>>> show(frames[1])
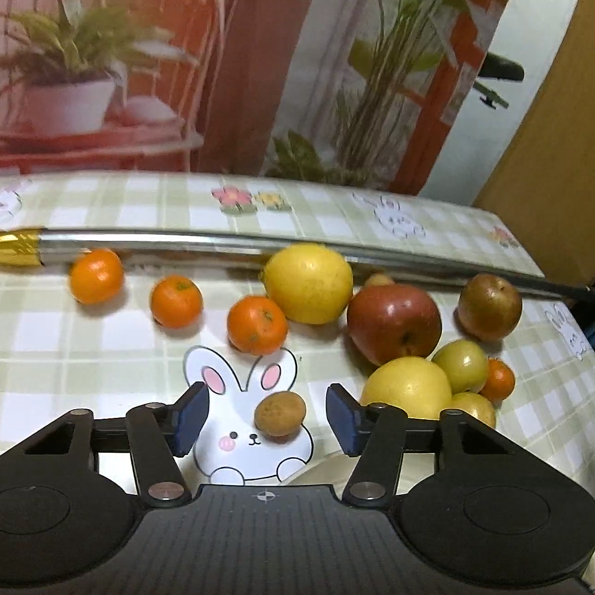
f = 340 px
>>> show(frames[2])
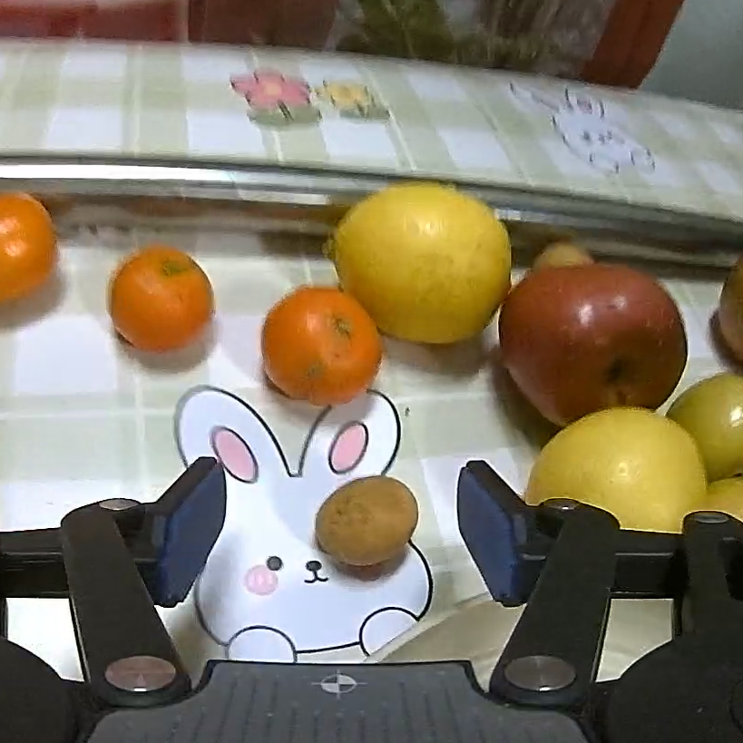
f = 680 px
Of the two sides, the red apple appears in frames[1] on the right.
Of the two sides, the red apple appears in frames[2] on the right.
